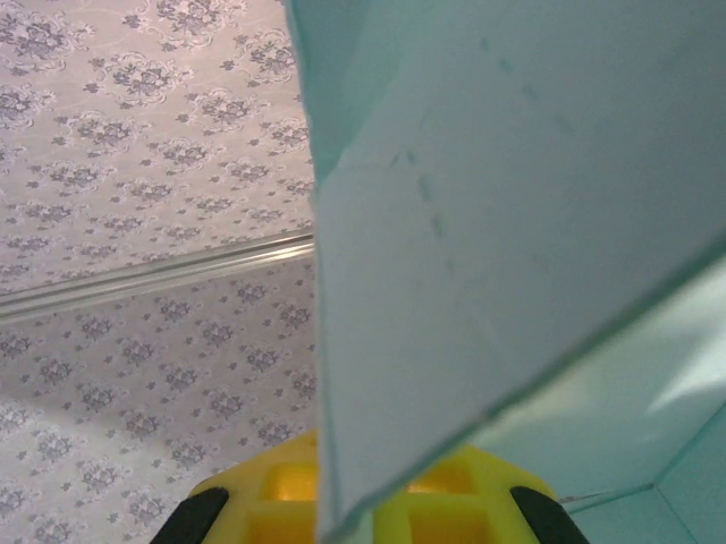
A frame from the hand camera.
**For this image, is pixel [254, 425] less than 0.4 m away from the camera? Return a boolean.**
false

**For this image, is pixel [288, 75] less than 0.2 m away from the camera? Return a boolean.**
false

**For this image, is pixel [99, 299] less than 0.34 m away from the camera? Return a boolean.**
false

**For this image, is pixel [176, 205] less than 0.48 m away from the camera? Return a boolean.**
false

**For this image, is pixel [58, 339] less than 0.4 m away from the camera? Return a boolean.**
false

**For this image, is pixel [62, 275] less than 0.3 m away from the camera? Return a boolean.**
false

